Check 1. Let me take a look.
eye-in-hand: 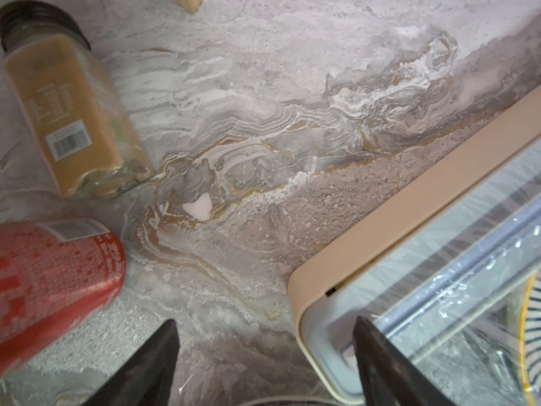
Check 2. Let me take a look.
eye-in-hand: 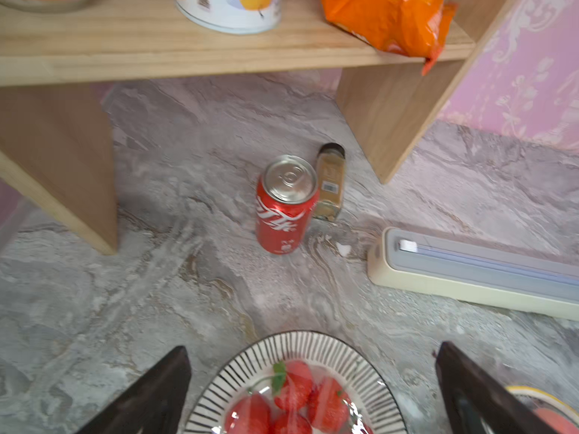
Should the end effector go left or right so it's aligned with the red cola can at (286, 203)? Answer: Left
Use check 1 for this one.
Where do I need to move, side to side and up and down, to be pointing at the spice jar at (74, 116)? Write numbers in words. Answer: Left eleven centimetres; up seven centimetres
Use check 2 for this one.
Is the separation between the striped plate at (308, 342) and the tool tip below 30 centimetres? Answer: Yep
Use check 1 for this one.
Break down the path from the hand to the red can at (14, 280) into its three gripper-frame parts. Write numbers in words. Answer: Left ten centimetres; up two centimetres; forward one centimetre
